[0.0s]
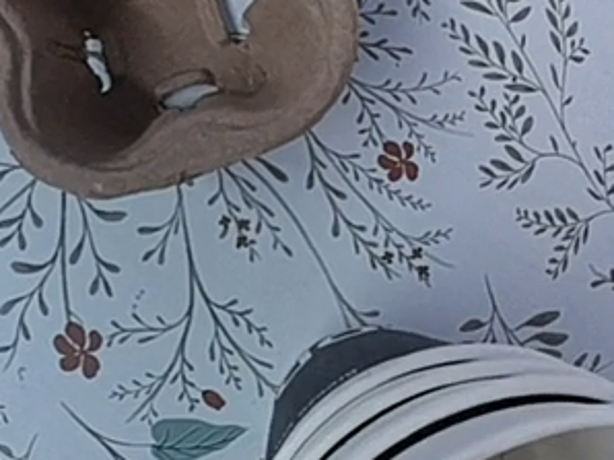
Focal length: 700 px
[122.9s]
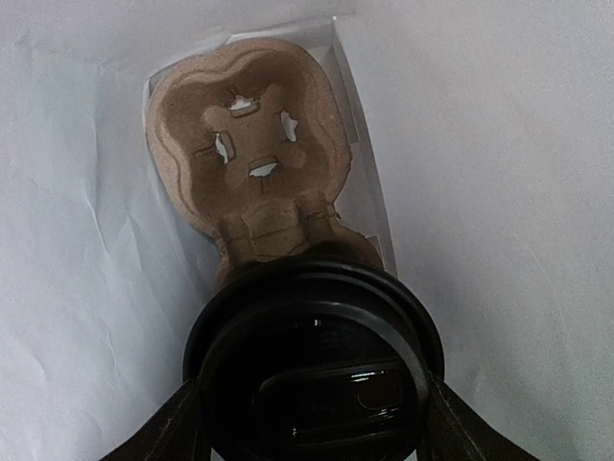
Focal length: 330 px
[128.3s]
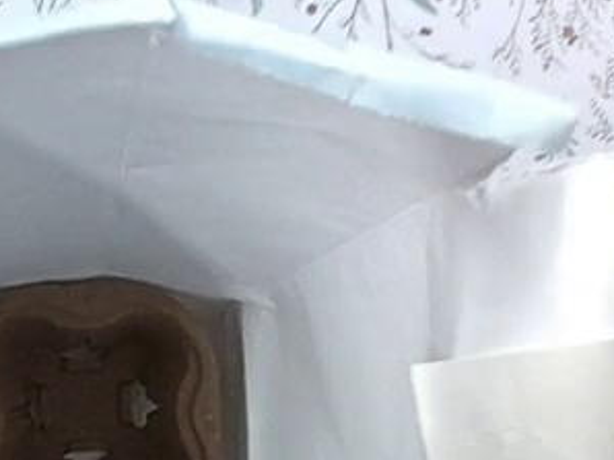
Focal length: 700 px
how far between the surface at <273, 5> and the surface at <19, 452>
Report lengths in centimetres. 26.4 centimeters
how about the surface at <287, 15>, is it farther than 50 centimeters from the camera nope
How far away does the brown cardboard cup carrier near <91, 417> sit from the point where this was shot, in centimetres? 26.7 centimeters
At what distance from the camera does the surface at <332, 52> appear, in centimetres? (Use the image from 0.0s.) 19.1 centimeters
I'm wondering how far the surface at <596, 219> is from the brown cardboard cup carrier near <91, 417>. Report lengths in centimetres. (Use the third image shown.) 22.5 centimeters
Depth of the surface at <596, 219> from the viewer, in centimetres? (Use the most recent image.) 10.1 centimeters
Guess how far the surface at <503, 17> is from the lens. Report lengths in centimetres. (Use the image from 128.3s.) 43.1 centimeters
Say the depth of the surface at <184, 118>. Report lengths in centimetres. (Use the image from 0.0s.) 18.8 centimeters
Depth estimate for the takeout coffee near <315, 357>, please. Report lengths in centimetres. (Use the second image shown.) 8.3 centimeters
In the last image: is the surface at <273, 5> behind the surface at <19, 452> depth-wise yep
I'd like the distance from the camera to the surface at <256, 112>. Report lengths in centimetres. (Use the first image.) 19.0 centimeters
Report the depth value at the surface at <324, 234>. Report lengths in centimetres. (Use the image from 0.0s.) 23.6 centimeters
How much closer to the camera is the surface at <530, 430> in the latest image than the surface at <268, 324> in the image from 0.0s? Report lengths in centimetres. 13.0 centimeters
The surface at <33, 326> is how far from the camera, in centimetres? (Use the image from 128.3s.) 25.1 centimeters
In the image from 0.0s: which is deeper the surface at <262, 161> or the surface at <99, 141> the surface at <262, 161>
